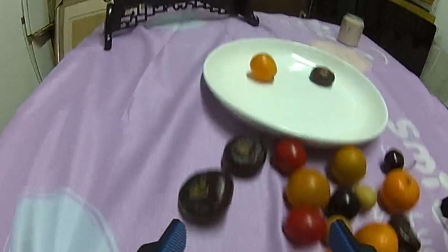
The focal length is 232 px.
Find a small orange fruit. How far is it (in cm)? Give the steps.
Location: (263, 67)
Edges: (249, 63), (277, 72)
Size in pixels = sqrt((277 - 249)^2 + (72 - 63)^2) = 29 px
Physical size: about 3.9 cm
Distance = focal length * physical size / size in pixels = 232 * 3.9 / 29 = 31.2 cm
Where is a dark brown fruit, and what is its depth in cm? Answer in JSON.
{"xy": [322, 76], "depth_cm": 32.3}
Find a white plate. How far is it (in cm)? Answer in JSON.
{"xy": [332, 125], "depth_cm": 27.1}
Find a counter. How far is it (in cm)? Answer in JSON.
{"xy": [69, 133], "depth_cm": 20.0}
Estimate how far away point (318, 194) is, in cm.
17.4
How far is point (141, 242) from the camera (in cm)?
14.5
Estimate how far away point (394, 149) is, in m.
0.236
